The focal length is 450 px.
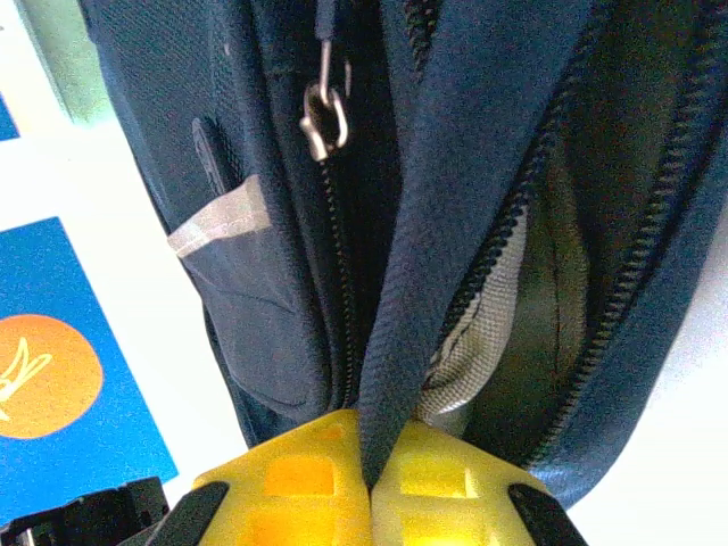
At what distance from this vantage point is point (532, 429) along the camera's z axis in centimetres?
9.5

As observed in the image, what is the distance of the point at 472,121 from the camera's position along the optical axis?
6.2cm

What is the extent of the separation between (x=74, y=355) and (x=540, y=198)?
0.682 meters

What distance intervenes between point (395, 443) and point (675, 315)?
0.193 ft

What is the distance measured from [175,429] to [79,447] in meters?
0.123

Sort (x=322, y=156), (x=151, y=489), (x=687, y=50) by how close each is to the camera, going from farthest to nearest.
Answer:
1. (x=151, y=489)
2. (x=322, y=156)
3. (x=687, y=50)

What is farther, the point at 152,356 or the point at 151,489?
the point at 152,356

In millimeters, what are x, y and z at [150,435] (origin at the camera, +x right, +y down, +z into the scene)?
(-307, 236, 646)

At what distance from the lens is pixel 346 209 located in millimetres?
92

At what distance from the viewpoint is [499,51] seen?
60 millimetres

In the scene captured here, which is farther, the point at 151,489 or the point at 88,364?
the point at 88,364

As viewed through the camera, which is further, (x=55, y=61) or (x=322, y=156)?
(x=55, y=61)

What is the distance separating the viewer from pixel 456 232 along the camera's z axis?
0.217 ft

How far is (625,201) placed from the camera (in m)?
0.080

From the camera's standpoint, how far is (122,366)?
24.86 inches

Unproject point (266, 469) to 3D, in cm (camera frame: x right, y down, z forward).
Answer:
(-1.5, 3.0, 6.9)

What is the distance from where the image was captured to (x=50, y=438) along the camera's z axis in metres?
0.587

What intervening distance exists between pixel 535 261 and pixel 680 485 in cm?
8.5

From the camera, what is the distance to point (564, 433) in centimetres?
9.3

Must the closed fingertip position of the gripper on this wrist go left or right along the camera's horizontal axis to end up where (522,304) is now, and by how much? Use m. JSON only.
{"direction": "right", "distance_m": 0.032}

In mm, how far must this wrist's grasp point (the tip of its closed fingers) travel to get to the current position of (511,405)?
32

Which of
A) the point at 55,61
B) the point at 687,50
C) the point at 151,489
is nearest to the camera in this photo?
the point at 687,50

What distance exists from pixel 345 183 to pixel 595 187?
0.048m

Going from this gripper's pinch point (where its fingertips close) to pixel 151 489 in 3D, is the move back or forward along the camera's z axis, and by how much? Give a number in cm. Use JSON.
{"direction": "forward", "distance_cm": 10.3}

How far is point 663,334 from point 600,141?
4.0 centimetres

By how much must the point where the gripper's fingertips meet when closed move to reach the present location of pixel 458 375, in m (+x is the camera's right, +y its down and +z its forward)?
(0.017, -0.014, -0.010)

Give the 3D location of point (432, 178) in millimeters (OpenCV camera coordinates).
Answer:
(10, -13, 63)
